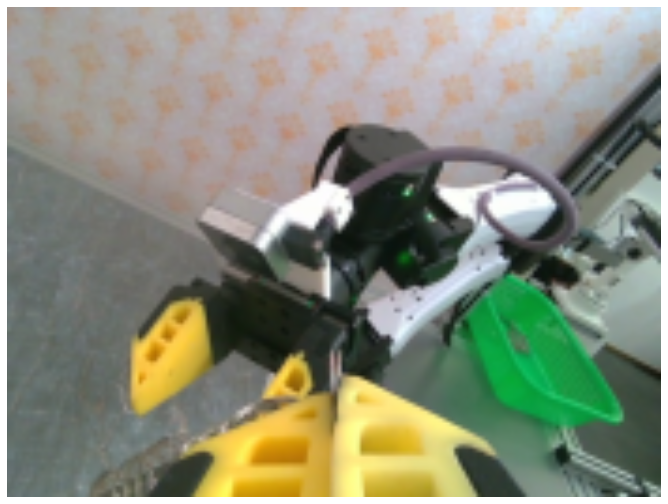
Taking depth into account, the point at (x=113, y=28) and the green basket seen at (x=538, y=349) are 109 cm apart.
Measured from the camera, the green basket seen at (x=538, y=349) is 95 cm away.
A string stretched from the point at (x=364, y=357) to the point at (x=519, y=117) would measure 48 cm.
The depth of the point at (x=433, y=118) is 67 cm.
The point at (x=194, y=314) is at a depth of 22 cm.
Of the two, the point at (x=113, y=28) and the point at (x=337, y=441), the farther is the point at (x=113, y=28).
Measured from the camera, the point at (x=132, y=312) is 53 cm away.
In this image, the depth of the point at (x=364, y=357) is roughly 48 cm.
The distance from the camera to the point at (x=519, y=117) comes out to 66 cm.
